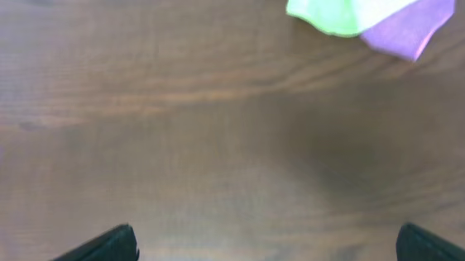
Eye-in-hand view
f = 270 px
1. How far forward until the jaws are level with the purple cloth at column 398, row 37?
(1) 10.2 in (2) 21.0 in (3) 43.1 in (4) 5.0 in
(1) 10.2 in
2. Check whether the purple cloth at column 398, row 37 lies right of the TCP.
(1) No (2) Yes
(2) Yes
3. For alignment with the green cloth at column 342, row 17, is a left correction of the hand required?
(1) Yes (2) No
(2) No
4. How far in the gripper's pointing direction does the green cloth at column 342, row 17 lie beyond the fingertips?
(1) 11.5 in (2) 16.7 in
(1) 11.5 in
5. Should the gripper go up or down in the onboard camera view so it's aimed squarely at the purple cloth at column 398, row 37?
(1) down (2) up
(2) up
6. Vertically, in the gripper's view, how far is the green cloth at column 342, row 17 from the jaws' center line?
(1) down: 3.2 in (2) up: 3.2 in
(2) up: 3.2 in
